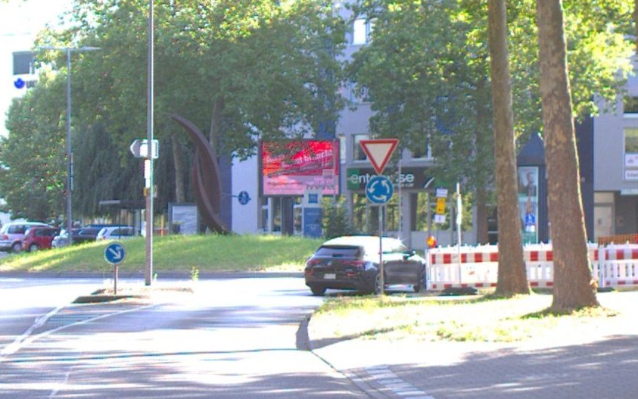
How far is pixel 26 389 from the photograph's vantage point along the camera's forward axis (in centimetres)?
2366

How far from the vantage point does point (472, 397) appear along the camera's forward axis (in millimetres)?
23099

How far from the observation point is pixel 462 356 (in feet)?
97.3

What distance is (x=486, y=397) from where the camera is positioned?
23.4 metres

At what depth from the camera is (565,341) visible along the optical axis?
32257 millimetres

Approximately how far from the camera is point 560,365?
27681mm

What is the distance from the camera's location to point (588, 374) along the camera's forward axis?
26144 millimetres

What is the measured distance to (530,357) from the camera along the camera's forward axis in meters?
29.5

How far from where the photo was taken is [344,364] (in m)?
28.8

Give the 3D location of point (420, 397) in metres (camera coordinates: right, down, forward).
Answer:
(0.92, 1.79, 23.60)
